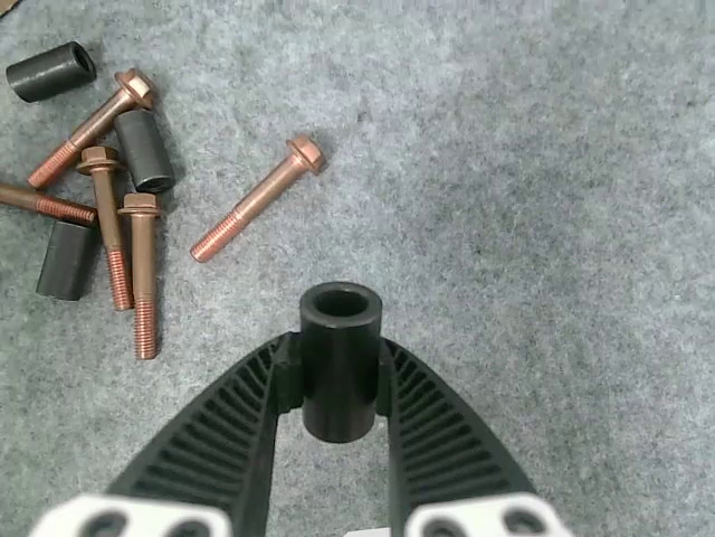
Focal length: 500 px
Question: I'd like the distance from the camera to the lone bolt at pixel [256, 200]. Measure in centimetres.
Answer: 22.5 centimetres

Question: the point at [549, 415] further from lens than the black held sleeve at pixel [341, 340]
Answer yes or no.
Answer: yes

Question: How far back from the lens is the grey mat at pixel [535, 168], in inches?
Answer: 8.9 inches

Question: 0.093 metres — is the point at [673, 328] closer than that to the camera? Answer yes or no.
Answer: no

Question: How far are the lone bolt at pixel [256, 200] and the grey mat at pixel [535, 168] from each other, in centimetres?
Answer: 12.6 centimetres

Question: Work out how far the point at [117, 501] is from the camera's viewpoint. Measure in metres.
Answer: 0.074 metres

